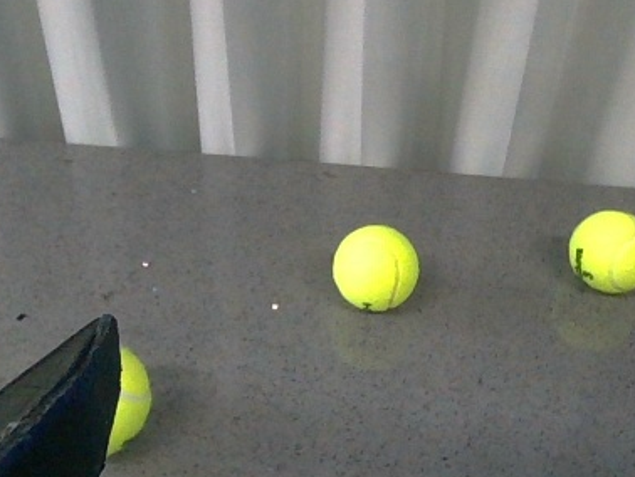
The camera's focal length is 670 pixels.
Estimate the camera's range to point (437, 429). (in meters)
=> 0.453 m
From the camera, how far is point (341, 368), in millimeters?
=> 495 mm
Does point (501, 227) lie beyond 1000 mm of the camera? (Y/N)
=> N
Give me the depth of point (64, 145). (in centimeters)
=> 77.9 cm
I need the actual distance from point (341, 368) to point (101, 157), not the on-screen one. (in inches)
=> 16.3 in
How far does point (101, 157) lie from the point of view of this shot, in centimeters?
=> 75.7 cm
